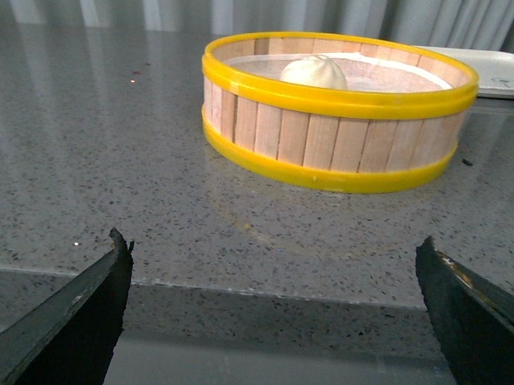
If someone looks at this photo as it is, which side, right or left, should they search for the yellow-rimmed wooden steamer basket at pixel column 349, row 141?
Right

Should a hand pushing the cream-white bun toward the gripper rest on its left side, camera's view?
No

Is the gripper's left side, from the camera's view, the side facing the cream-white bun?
No

